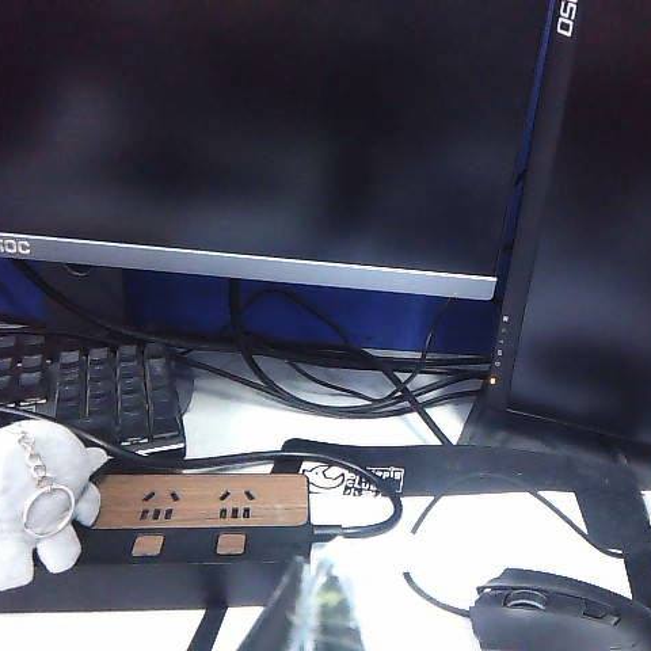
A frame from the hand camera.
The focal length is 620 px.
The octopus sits 251 mm from the gripper's fingertips.
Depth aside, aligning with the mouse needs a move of 103 mm right and 199 mm down.
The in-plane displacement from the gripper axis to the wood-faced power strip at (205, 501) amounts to 88 mm left and 189 mm down.
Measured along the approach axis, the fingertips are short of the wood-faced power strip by 184 mm.
